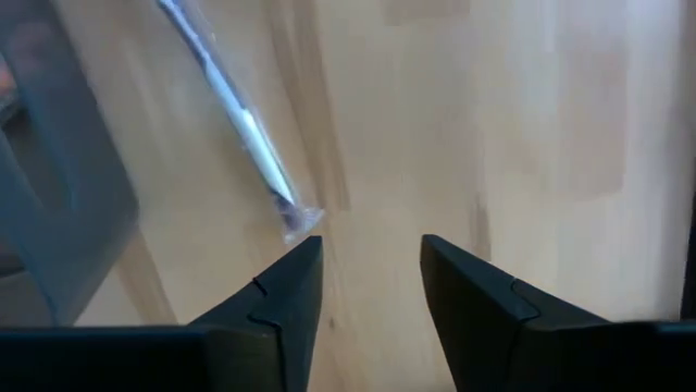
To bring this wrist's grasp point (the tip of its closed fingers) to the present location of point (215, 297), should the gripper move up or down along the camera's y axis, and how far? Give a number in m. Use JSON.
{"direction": "down", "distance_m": 0.035}

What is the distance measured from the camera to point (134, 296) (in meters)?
0.172

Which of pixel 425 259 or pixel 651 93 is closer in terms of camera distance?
pixel 425 259

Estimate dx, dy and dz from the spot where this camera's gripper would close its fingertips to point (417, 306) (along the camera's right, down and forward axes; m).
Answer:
(0.030, 0.046, 0.094)

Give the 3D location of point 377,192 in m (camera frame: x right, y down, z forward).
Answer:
(0.016, -0.001, 0.182)

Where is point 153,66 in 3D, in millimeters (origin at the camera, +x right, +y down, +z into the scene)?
(-82, -54, 150)

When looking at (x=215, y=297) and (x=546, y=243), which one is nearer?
(x=215, y=297)

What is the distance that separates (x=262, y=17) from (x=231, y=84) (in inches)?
1.25

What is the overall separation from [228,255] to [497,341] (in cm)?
14.0

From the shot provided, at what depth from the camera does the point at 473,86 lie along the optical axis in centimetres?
17.8

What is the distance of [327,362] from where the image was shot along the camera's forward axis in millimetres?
201

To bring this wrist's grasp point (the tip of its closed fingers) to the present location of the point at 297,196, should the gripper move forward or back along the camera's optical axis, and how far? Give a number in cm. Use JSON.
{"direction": "forward", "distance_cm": 6.5}

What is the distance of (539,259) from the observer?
21.1cm

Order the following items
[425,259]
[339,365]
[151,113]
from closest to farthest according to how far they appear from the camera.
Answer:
[425,259], [151,113], [339,365]

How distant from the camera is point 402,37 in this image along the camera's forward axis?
0.546 feet

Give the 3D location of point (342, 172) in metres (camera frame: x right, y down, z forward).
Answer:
(-0.002, -0.010, 0.176)

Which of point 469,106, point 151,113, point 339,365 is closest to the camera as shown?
point 151,113

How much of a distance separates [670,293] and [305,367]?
0.912 ft

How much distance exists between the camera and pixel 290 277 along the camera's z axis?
0.076 meters

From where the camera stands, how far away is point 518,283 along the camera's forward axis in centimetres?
7.6

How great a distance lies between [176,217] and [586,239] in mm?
232

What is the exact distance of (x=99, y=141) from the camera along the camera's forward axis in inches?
5.87

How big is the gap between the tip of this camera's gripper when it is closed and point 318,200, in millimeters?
74

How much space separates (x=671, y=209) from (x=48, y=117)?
13.03 inches

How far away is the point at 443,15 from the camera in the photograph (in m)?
0.167

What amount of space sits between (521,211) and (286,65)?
0.490 feet

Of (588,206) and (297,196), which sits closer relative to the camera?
(297,196)
